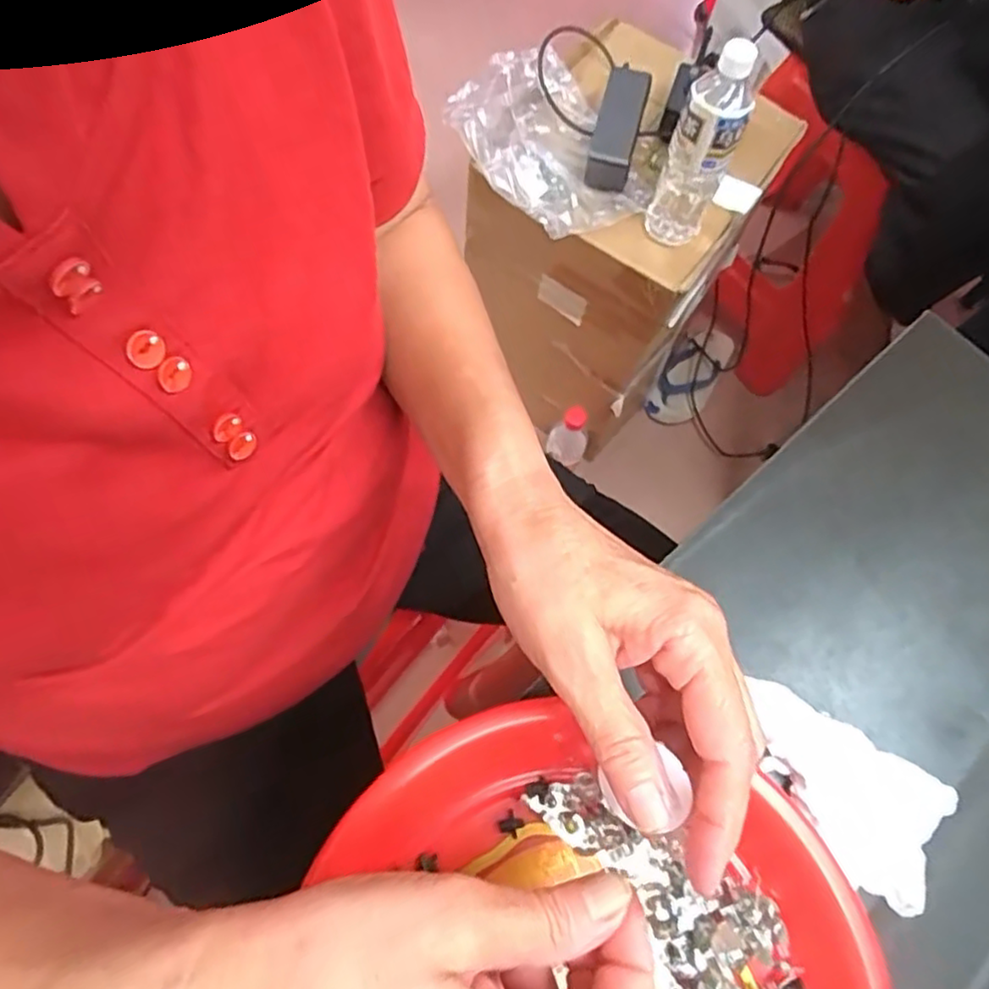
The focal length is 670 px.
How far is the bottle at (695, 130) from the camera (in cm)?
68.1
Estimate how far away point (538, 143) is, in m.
0.753
